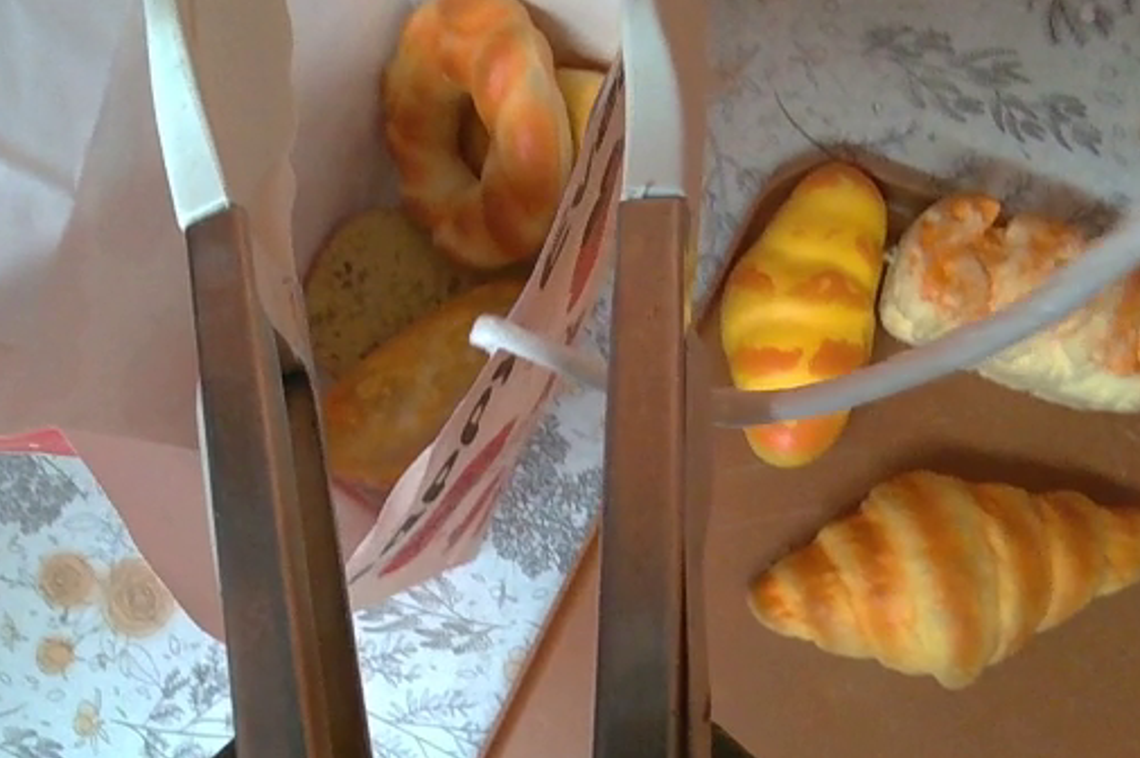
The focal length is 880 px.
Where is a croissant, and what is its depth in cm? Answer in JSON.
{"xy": [942, 576], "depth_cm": 32.1}
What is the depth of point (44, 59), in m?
0.214
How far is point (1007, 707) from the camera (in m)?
0.359
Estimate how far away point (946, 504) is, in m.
0.331
